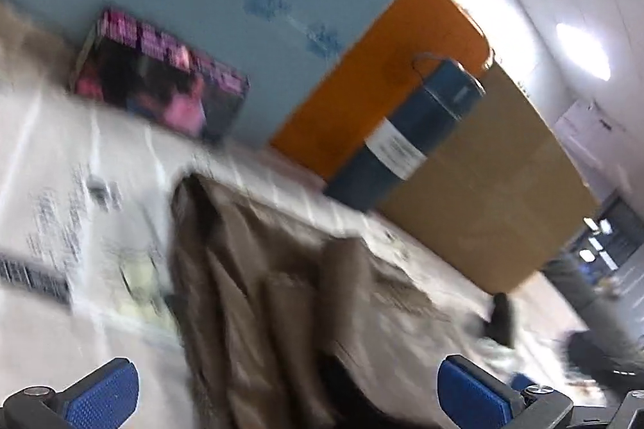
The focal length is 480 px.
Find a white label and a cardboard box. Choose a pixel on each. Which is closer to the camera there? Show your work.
White label: at (396, 150), depth ≈ 52.5 cm
Cardboard box: at (487, 183), depth ≈ 67.8 cm
Compare the depths: 52.5 < 67.8
Answer: white label
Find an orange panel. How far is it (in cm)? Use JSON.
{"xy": [371, 74], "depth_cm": 53.7}
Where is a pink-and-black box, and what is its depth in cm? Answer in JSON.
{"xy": [159, 79], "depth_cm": 36.6}
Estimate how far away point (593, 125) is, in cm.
516.3
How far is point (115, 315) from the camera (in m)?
0.21
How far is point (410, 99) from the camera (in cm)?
51.7
